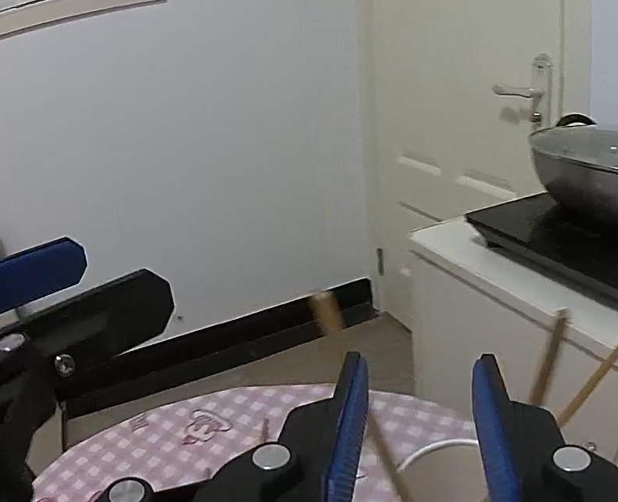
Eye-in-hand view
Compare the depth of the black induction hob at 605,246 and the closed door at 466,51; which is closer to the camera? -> the black induction hob
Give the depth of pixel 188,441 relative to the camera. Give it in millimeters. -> ~457 mm
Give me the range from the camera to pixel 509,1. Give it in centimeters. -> ~94.8 cm
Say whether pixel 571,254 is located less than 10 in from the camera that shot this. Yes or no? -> no
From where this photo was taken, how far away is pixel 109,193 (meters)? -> ~1.513 m
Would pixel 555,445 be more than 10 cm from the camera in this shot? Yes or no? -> no
